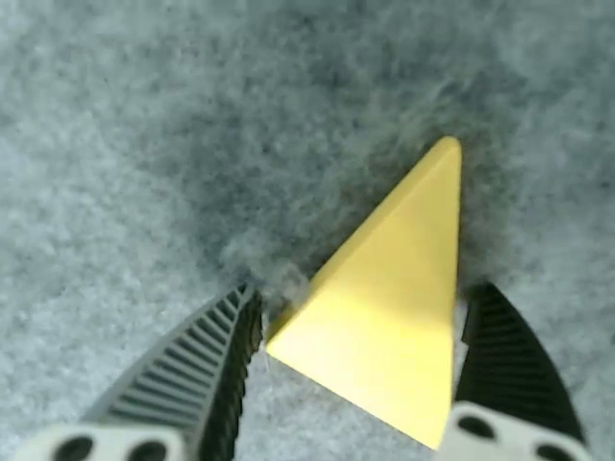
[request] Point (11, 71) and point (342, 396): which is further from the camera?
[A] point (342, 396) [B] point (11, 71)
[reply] [A]
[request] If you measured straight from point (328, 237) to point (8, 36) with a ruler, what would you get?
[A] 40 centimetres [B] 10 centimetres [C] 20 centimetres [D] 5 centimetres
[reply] [B]
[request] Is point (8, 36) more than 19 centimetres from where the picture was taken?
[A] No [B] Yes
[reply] [A]
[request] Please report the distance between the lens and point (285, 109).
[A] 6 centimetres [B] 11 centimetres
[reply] [B]
